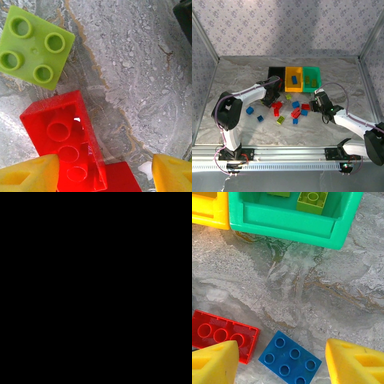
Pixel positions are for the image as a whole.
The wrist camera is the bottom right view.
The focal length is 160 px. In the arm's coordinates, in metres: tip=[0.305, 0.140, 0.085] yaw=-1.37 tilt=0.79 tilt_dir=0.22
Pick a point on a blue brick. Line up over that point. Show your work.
Blue brick: at (290, 360)
Spot straight below the gripper: (283, 346)
Error right in the picture ≈ 0.006 m
Error up in the picture ≈ -0.010 m
Picture right, in the arm's axes = (cos(yaw), sin(yaw)) = (cos(-1.37), sin(-1.37)) = (0.199, -0.980)
Picture up, in the arm's axes = (-sin(yaw), cos(yaw)) = (0.980, 0.199)
Move = error right × picture right + error up × picture up = 0.006 × (0.199, -0.980) + (-0.010) × (0.980, 0.199) = (-0.009, -0.008) m
Goal = tip + move = (0.305, 0.140) + (-0.009, -0.008) = (0.296, 0.132) m
Length of the move = √((-0.009)² + (-0.008)²) = 0.012 m
Already lined up (within 0.02 m)? 0.012 < 0.02, so yes
